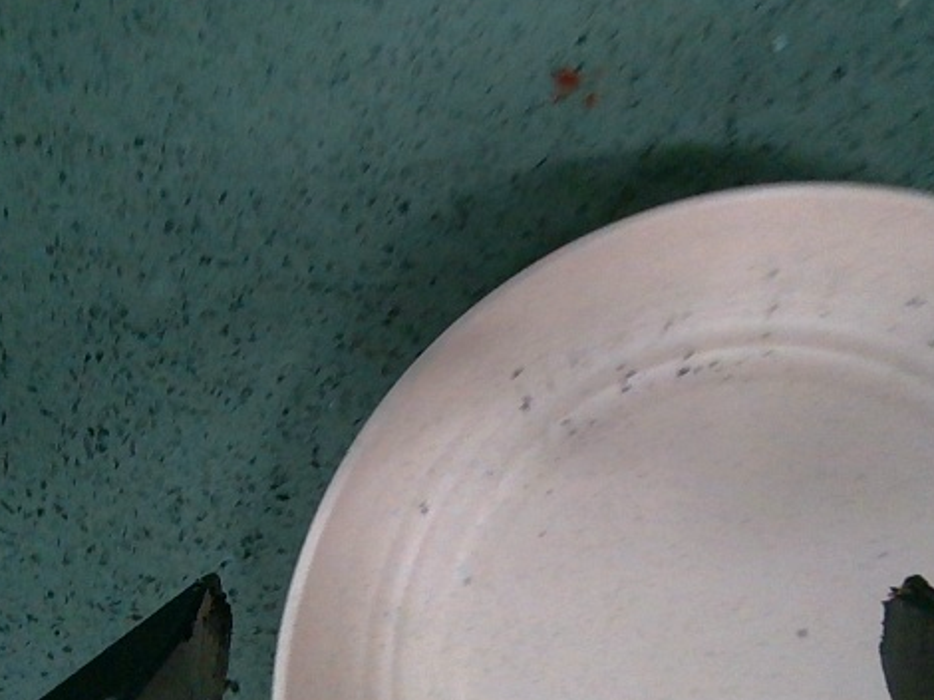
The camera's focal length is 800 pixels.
**Moving forward 40 mm along where it's aimed, does the hand stay short of the plate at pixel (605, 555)? (yes/no)**
Yes.

**Figure out whether the plate lies left or right of the hand.**
Right.

